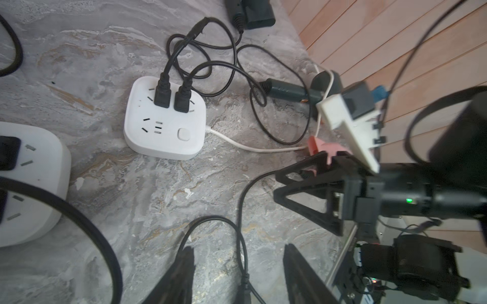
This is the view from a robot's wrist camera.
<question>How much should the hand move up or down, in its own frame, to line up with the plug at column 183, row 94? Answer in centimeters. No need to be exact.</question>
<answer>6 up</answer>
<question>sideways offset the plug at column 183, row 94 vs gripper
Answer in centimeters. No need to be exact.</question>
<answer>7 to the left</answer>
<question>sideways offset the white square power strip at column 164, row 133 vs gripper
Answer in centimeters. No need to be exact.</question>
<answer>9 to the left</answer>
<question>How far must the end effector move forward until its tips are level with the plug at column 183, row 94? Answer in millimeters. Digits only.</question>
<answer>158</answer>
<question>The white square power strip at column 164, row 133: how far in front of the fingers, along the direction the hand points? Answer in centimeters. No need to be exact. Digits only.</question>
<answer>14</answer>
